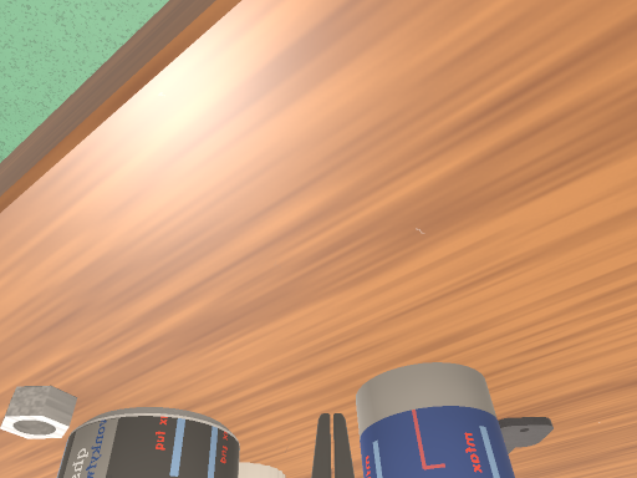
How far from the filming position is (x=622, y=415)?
0.21 m

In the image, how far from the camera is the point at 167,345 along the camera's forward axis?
14.9 centimetres

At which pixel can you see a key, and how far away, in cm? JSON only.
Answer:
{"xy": [524, 431], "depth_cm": 20.9}

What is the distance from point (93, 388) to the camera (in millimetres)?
167

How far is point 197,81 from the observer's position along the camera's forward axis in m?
0.09

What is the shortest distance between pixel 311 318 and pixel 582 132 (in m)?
0.08

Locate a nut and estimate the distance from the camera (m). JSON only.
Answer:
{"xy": [39, 408], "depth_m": 0.158}

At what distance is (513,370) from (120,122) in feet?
0.49

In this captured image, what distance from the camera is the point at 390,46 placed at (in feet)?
0.27

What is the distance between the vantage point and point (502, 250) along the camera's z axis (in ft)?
0.41

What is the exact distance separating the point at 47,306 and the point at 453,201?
0.353 ft

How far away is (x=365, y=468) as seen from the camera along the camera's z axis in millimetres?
163

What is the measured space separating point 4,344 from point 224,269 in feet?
0.24

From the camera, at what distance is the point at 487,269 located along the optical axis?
129 mm

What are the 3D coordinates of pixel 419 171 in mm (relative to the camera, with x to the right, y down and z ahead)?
(21, -14, 103)

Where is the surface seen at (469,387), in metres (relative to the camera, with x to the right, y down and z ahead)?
(0.050, 0.049, 0.163)
